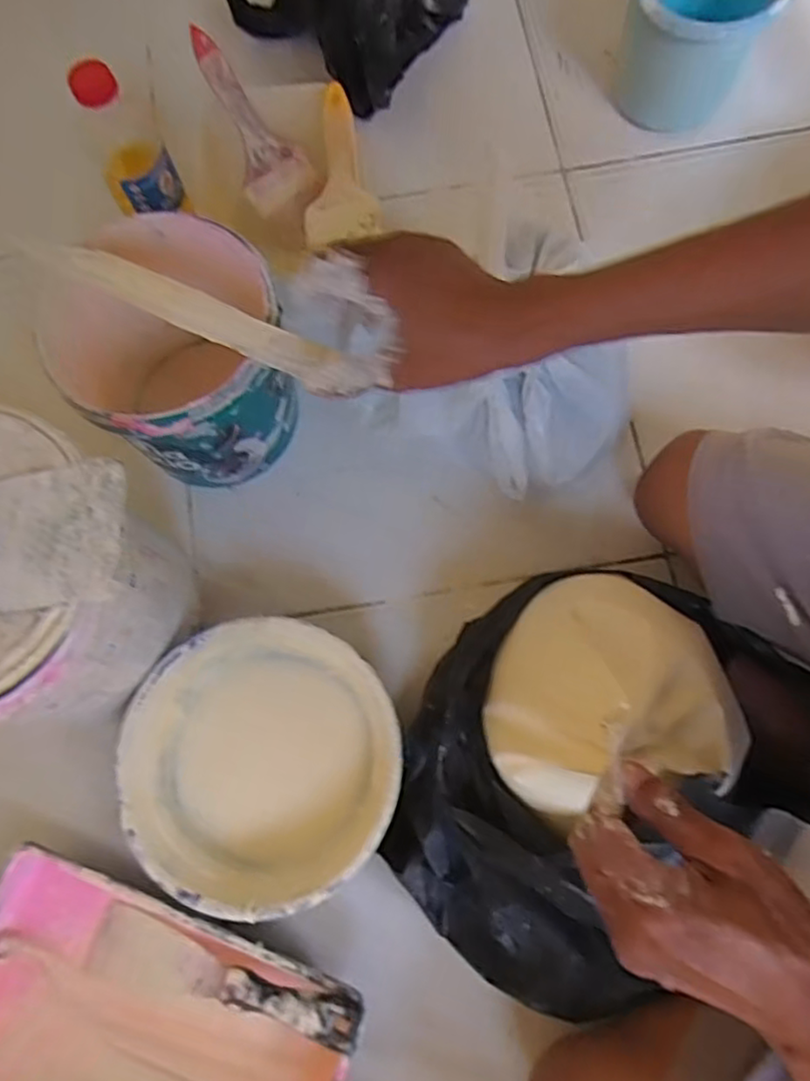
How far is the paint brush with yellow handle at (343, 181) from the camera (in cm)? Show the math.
Endpoints: (327, 84), (369, 238)
Real span ≈ 13.5 cm
Span in the image = √((369 − 327)² + (238 − 84)²) = 160 px
Focal length ≈ 670 px
Depth = focal length × real span ÷ span in the image = 670 × 13.5 ÷ 160 = 56.5 cm
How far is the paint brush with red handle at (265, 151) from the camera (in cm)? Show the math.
Endpoints: (199, 26), (294, 215)
Real span ≈ 18.9 cm
Span in the image = √((294 − 199)² + (215 − 26)²) = 212 px
Depth = focal length × real span ÷ span in the image = 670 × 18.9 ÷ 212 = 59.7 cm
